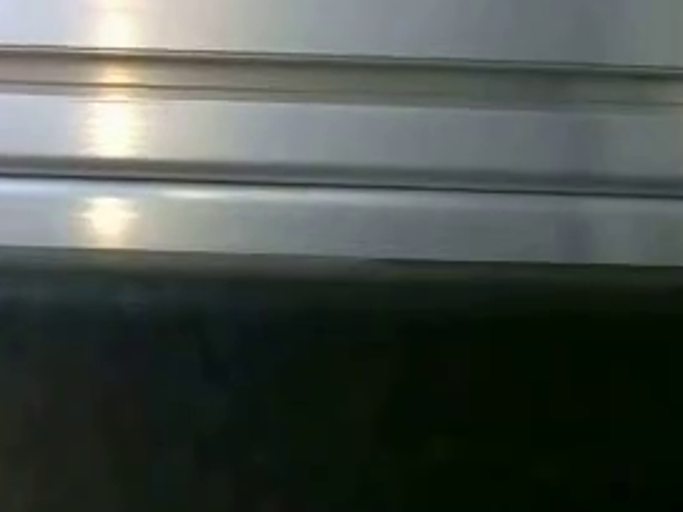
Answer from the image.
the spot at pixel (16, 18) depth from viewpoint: 7.9 inches
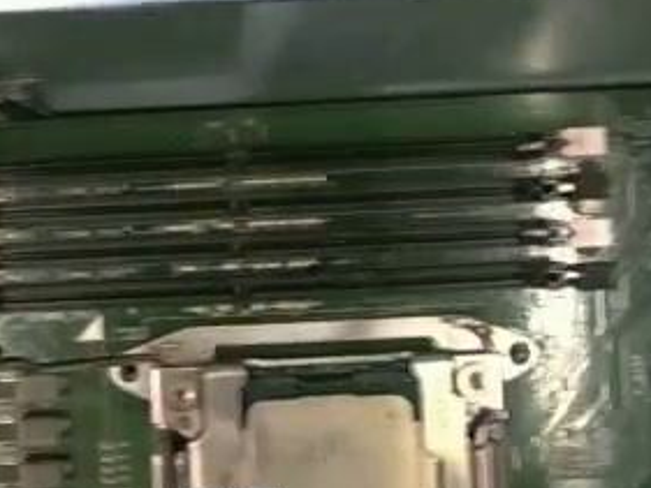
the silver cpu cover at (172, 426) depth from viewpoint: 8.7 inches
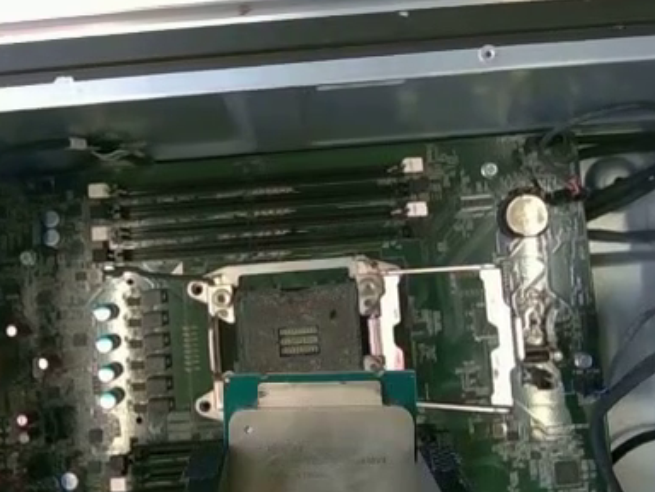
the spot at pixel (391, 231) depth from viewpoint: 12.9 inches
